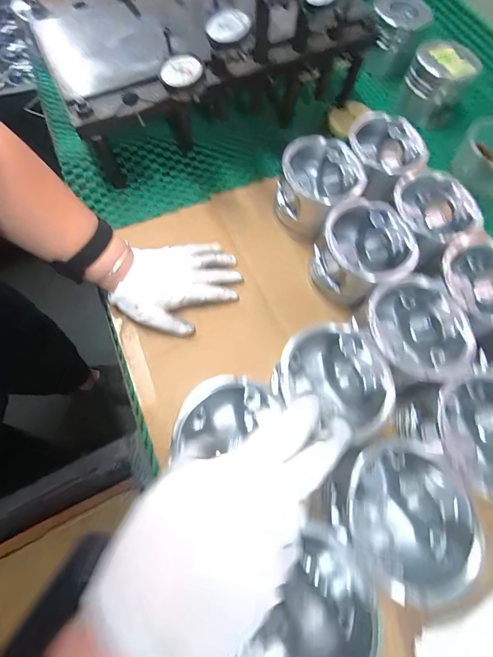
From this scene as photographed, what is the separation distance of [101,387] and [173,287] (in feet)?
3.136

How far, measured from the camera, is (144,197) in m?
0.504

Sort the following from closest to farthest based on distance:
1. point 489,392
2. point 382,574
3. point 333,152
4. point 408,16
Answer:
point 382,574 < point 489,392 < point 333,152 < point 408,16

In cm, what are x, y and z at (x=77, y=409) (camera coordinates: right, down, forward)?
(-60.7, 27.4, 120.1)

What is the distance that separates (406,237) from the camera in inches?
15.52

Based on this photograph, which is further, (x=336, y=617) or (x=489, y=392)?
(x=489, y=392)

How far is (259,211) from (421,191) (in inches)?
9.44

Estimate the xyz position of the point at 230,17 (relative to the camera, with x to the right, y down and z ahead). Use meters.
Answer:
(-0.020, -0.365, 0.329)

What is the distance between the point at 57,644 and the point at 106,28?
754mm

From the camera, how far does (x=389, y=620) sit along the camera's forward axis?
35.9 centimetres

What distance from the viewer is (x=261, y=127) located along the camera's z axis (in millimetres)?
574

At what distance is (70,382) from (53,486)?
0.590m

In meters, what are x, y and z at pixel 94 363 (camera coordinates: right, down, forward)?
(-0.542, 0.109, 1.167)

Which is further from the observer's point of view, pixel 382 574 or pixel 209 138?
pixel 209 138

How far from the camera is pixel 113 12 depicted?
483mm

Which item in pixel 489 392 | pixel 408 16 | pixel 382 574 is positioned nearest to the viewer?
pixel 382 574

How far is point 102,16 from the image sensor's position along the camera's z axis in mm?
489

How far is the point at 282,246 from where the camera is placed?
1.575ft

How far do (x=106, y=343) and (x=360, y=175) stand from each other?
1.018 metres

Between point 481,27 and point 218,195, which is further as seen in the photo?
point 481,27

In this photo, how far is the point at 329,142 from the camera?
0.443 meters

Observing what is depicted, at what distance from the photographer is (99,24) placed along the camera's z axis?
49.4 cm

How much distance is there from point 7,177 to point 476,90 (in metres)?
0.897
